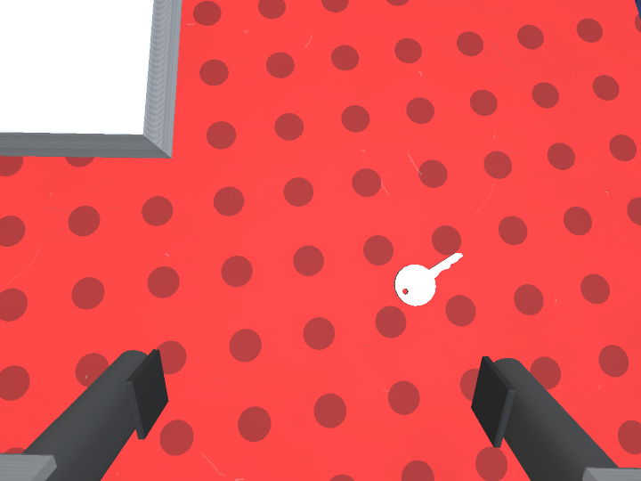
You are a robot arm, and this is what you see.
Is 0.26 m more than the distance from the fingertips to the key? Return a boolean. True
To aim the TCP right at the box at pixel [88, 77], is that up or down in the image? Up.
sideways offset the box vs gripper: Left: 0.131 m.
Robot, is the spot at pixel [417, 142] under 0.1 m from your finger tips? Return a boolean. False
